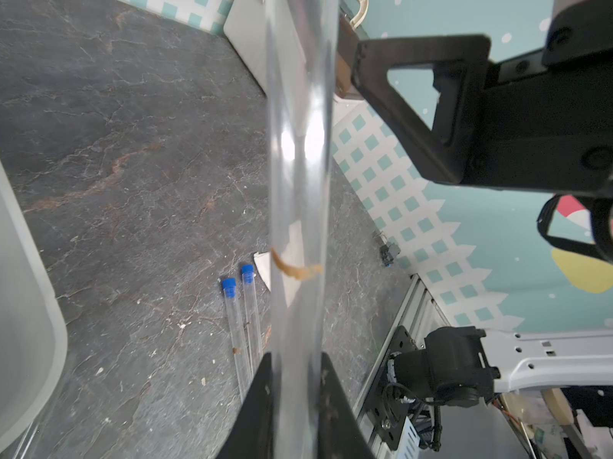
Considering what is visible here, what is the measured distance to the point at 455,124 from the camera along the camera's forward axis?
13.6 cm

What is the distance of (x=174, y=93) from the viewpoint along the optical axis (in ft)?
1.300

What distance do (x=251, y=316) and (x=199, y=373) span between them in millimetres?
81

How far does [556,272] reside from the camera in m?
0.557

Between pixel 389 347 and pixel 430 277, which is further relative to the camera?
pixel 430 277

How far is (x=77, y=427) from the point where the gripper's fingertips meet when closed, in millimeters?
202

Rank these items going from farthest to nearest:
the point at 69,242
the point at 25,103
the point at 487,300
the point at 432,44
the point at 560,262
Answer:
1. the point at 487,300
2. the point at 560,262
3. the point at 25,103
4. the point at 69,242
5. the point at 432,44

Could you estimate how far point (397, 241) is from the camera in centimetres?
71.0

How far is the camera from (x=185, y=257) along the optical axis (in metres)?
0.293

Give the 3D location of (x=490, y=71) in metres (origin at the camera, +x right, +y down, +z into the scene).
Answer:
(0.095, -0.077, 0.136)

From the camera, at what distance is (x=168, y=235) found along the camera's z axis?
0.950 feet

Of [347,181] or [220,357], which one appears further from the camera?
[347,181]

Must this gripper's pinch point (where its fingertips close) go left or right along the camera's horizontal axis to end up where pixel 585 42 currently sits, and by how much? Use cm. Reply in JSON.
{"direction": "right", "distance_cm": 10.6}

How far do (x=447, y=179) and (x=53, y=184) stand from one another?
0.333 m

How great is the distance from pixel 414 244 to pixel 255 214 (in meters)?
0.466

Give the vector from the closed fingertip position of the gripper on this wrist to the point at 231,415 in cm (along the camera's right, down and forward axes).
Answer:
(-7.0, 12.4, 15.8)

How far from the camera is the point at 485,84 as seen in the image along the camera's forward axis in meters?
0.139

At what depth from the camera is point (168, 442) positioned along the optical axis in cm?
21.3

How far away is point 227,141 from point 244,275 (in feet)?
0.757

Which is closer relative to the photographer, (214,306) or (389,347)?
(214,306)

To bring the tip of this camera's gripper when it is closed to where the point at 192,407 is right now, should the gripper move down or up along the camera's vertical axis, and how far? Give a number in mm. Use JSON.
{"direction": "down", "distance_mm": 106}

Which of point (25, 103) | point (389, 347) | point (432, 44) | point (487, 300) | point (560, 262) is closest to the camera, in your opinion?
point (432, 44)

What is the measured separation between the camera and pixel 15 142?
226mm

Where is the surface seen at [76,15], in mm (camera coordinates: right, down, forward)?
(-321, -279, 332)

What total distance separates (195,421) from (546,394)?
80.6 cm

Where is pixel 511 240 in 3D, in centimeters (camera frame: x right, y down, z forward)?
(44.1, 2.1, 58.0)

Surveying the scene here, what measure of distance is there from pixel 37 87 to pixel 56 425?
0.310m
